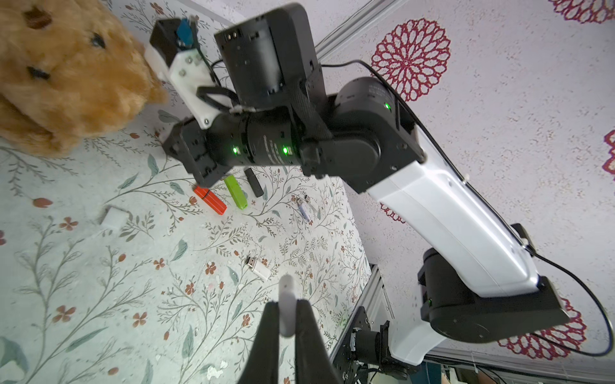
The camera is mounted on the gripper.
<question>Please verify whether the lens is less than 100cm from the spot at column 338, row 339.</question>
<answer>Yes</answer>
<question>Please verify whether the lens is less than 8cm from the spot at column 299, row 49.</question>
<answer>No</answer>
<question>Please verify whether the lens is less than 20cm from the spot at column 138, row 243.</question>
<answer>No</answer>
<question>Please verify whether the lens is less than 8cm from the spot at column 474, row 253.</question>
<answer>No</answer>
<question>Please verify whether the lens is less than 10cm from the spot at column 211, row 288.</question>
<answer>No</answer>
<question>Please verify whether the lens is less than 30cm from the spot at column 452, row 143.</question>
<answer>No</answer>
